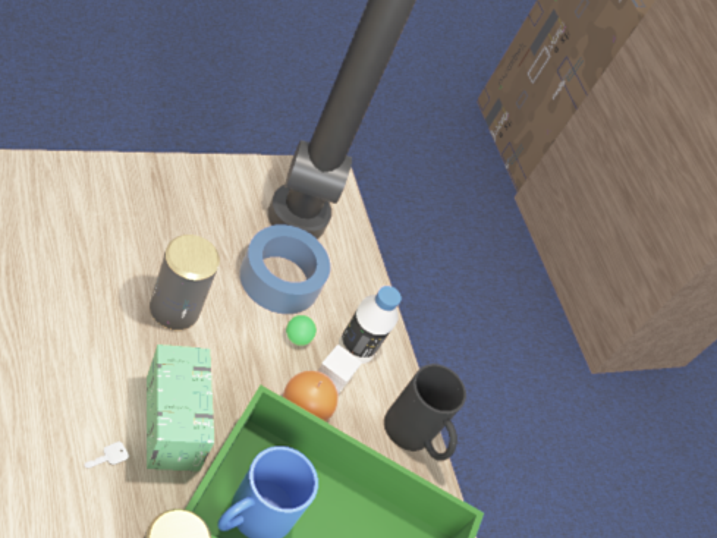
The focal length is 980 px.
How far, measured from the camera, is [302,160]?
1.29 metres

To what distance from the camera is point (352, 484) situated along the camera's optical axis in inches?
46.64

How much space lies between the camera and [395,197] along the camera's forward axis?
2696mm

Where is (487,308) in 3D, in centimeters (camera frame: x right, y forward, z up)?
(33.5, 256.8, -10.3)

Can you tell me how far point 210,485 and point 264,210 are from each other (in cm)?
43.9

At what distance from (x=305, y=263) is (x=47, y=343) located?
36.7 centimetres

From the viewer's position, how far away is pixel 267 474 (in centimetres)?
112.9

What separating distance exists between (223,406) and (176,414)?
11.9 centimetres

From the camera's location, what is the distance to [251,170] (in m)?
1.44

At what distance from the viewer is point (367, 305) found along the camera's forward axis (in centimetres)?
123.5

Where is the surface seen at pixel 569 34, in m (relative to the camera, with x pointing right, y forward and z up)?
(0.556, 2.638, 0.619)

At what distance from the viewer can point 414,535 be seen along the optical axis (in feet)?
3.85

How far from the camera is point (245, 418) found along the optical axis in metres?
1.10
